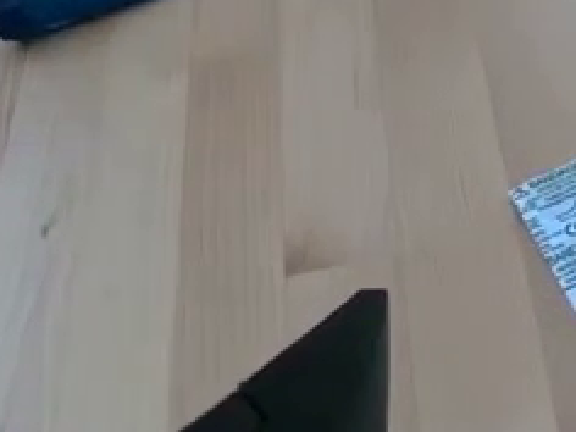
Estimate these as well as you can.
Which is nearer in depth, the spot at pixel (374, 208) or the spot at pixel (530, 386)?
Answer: the spot at pixel (530, 386)
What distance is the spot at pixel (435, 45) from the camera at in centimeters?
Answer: around 36.0 cm
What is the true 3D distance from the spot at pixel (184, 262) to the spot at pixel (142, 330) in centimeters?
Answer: around 3.2 cm
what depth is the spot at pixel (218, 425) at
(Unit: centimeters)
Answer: around 7.0 cm
